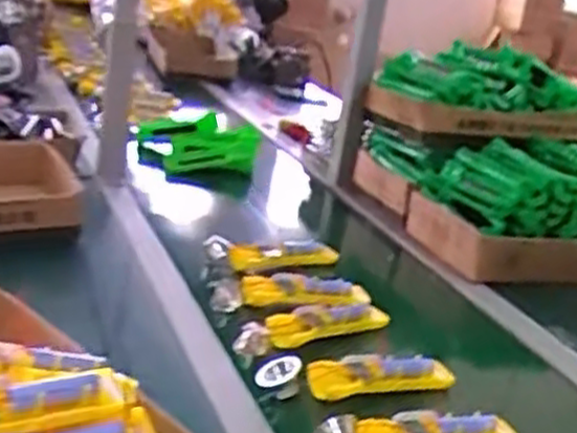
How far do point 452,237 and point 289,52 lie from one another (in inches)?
52.57

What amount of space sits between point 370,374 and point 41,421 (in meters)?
0.41

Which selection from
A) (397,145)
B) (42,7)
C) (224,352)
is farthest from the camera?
(42,7)

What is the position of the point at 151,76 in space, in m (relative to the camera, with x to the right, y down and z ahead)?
(-0.473, -0.484, 2.828)

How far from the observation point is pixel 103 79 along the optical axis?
1989 mm

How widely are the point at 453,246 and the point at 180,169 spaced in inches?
23.03

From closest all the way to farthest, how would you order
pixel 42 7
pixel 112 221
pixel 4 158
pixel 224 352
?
pixel 224 352 → pixel 112 221 → pixel 4 158 → pixel 42 7

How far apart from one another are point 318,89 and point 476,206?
134.1cm

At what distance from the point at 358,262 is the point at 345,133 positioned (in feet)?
0.97

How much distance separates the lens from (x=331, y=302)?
1.03 m

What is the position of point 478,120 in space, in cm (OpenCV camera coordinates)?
(32.1, -16.3, 136.5)

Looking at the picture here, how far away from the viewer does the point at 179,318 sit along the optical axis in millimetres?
1027

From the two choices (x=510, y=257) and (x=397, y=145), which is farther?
(x=397, y=145)

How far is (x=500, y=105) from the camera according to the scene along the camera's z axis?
1.43 m

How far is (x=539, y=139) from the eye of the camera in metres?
1.39

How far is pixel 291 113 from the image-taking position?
236.3 centimetres

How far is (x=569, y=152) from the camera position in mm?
1330

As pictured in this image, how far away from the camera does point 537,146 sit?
4.491ft

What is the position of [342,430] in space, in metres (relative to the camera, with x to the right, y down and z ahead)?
(0.051, 0.199, 0.754)

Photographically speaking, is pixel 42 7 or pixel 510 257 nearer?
pixel 510 257

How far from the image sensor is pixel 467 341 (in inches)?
52.87

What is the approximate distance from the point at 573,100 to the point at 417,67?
0.939 feet

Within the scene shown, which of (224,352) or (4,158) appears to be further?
(4,158)
